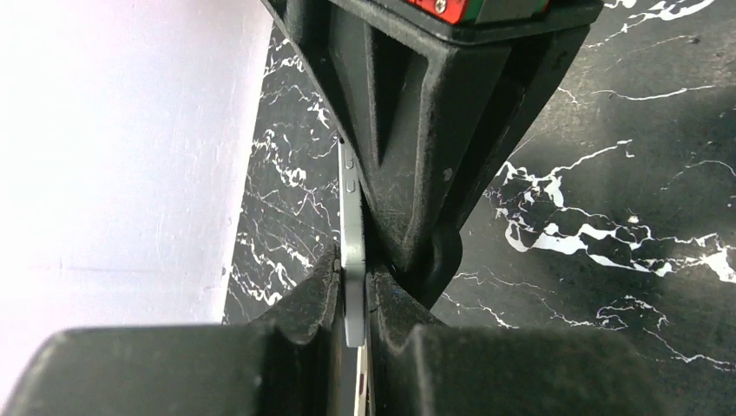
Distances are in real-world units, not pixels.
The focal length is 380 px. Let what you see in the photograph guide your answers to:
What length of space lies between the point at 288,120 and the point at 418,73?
46.2 cm

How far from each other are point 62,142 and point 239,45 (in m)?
0.294

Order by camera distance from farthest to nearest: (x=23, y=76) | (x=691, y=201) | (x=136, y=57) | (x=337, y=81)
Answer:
1. (x=136, y=57)
2. (x=23, y=76)
3. (x=691, y=201)
4. (x=337, y=81)

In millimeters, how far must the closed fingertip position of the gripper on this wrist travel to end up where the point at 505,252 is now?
144

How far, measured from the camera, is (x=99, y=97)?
519mm

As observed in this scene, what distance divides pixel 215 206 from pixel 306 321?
611mm

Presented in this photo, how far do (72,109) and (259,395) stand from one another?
63.0cm

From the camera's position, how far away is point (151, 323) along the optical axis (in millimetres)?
620

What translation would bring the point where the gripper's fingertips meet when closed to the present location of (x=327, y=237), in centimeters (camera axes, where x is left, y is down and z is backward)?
(3.5, 1.1, -27.3)

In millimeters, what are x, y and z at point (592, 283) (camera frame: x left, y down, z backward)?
(-130, 41, -209)

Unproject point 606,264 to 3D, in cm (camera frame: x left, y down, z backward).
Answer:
(-13.5, 2.9, -20.5)

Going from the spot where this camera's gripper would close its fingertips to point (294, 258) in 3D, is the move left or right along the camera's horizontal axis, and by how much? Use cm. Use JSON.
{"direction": "left", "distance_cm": 8.2}

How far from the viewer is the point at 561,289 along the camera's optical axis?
0.222 meters

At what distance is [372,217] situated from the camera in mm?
128

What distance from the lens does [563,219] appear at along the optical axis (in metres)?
0.225

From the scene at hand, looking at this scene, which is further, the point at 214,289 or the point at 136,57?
the point at 214,289

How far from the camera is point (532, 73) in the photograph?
0.304 ft

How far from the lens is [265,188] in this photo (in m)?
0.566

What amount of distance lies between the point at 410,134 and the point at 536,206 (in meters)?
0.173

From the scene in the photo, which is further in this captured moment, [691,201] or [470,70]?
[691,201]

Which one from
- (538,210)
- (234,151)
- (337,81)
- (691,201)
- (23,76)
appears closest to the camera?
(337,81)

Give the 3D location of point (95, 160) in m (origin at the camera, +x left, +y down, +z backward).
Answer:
(0.380, -0.073, -0.531)

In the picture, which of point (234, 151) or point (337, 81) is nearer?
point (337, 81)

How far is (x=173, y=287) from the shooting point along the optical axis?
2.062 feet

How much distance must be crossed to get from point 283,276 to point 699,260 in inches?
16.54

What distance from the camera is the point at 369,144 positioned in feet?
0.377

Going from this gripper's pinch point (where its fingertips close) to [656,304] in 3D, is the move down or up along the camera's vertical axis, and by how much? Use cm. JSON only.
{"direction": "down", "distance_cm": 2.9}
